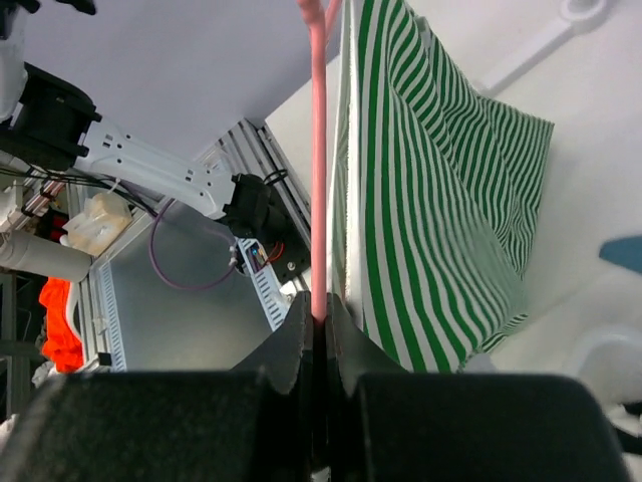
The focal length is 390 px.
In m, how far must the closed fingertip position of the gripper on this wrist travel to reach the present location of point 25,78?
0.412

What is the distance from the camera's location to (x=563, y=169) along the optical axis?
1.671ft

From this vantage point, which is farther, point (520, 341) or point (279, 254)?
point (279, 254)

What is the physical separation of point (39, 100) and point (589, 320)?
2.149 feet

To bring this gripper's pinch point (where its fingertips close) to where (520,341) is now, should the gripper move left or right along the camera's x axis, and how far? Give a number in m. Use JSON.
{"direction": "right", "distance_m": 0.236}

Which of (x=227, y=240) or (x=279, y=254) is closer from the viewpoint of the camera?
(x=279, y=254)

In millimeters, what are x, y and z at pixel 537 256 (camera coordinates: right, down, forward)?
(267, 14, 490)

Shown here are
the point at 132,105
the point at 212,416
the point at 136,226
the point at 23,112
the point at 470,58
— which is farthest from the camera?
the point at 136,226

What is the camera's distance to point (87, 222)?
0.912m

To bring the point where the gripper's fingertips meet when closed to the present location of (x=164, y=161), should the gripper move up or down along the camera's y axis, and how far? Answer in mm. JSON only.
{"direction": "up", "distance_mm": 129}

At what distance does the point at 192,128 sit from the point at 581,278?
2.464 feet

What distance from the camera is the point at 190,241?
818 mm

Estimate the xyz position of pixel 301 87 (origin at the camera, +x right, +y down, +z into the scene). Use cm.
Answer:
(-4.9, -32.6, 81.2)

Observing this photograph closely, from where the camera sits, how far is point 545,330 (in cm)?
46.0

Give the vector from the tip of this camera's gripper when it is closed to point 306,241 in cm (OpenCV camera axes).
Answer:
(-2.9, -2.6, 51.5)

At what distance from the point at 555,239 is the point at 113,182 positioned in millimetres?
828

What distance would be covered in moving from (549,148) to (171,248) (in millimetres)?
719

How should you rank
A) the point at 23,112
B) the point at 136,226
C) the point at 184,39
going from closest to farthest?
the point at 23,112 → the point at 184,39 → the point at 136,226

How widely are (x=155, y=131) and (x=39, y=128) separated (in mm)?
400

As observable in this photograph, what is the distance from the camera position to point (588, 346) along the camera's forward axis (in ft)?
1.149

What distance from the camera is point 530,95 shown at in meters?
0.565

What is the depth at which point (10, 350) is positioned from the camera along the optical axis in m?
1.676

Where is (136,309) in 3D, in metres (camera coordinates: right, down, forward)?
(-0.399, 0.136, 0.828)

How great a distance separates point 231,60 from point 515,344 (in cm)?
69.1

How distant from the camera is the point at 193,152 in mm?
879

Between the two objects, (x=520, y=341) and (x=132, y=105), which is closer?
(x=520, y=341)

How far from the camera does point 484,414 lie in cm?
3.2
